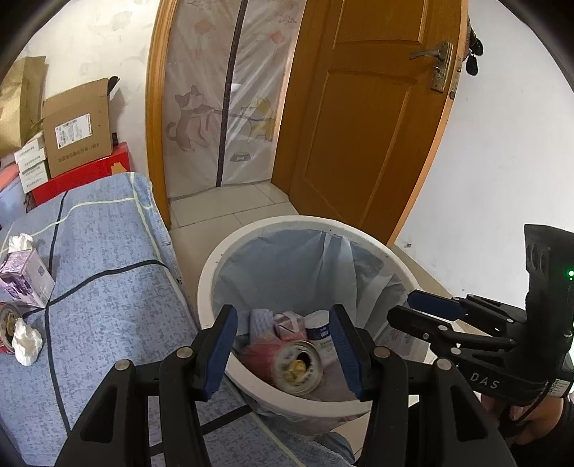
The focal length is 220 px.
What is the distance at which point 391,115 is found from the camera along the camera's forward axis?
59.4 cm

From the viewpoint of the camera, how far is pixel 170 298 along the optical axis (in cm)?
17.2

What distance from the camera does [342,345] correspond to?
0.287 feet

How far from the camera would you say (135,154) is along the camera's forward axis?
69.6cm

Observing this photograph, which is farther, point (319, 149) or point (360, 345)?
point (319, 149)

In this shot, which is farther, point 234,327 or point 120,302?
point 120,302

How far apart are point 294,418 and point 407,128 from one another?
0.724 meters

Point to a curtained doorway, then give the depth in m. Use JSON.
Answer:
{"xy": [222, 96], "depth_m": 1.013}

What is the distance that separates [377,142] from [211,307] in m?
0.737

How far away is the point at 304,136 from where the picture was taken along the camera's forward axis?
114.5 centimetres

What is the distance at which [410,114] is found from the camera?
20.64 inches

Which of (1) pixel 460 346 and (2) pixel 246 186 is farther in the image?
(2) pixel 246 186

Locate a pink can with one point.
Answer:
(297,366)

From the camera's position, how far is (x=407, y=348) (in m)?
0.178

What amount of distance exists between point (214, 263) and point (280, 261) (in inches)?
4.37

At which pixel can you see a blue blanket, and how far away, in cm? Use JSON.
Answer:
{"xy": [106, 259], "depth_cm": 17.5}

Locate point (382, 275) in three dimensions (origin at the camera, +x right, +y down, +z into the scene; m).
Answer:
(0.127, 0.054, 0.273)

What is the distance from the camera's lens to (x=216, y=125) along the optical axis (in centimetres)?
111.0

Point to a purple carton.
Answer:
(25, 278)

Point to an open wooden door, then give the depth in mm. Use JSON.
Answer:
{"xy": [365, 118], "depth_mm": 707}

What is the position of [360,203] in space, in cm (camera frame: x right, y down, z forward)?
(27.8, -11.6, 80.2)

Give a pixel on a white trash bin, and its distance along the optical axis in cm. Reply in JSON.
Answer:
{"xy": [214, 266], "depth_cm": 20.4}
